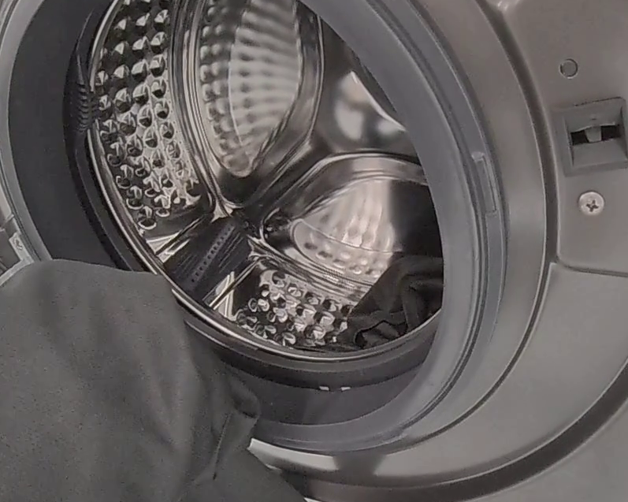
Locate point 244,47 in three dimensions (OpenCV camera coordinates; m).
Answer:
(-0.084, -0.241, 0.476)

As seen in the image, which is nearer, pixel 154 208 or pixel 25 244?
pixel 25 244

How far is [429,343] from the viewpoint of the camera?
251 mm

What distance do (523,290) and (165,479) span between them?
0.161 meters

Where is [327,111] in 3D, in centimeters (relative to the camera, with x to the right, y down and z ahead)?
(1.2, -15.0, 44.2)

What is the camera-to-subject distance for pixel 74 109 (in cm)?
27.4

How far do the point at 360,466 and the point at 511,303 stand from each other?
0.597ft

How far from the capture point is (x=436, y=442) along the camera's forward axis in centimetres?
21.4

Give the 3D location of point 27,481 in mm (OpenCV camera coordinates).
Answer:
(-104, 74, 114)

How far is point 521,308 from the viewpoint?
14.8cm

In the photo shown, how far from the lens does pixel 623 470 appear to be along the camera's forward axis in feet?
0.498

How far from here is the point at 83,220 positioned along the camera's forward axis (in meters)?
0.320

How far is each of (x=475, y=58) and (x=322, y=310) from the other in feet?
1.474

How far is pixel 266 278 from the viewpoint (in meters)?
0.595

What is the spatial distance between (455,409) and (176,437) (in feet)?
0.444

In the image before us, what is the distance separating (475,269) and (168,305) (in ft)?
0.453

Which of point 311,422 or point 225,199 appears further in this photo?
point 225,199

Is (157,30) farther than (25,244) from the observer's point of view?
Yes

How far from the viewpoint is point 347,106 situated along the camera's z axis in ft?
1.410

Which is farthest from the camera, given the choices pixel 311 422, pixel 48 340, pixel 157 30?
pixel 157 30

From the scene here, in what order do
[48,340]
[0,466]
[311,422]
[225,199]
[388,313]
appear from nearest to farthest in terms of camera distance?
[0,466] → [48,340] → [311,422] → [388,313] → [225,199]

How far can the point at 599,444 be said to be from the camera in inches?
5.97
